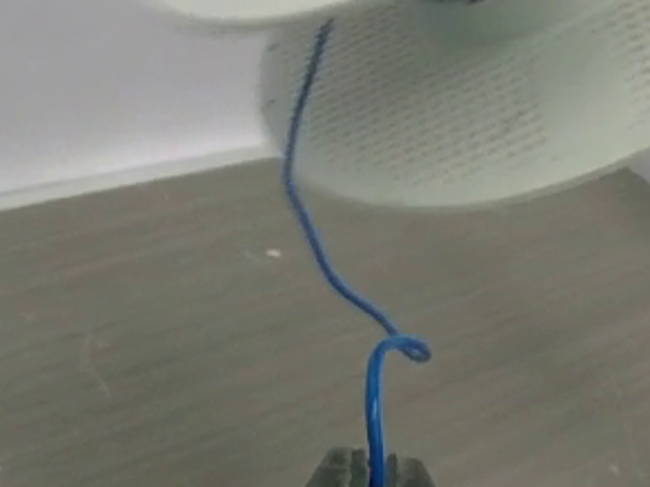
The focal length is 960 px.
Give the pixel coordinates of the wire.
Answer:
(375, 412)

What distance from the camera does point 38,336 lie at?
0.597m

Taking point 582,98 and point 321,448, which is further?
point 321,448

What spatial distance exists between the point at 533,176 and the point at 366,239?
502 millimetres

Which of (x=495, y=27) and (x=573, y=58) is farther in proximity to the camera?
(x=495, y=27)

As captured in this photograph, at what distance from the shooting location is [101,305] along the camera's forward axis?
0.628 meters

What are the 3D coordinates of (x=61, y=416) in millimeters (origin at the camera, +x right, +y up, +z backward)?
(-150, -99, -550)

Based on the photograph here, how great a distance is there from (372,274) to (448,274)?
0.060m

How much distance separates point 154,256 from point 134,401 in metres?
0.135

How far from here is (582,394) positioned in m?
0.648

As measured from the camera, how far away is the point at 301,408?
590mm

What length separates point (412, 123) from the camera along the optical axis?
0.270 metres

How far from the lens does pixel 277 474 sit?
544 mm

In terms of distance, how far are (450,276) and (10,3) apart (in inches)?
13.83

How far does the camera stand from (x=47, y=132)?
70.9cm

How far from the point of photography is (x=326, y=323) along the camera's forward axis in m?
0.653

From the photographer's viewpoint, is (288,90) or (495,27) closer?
(495,27)

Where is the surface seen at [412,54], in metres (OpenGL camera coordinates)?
(0.026, 0.054, -0.286)
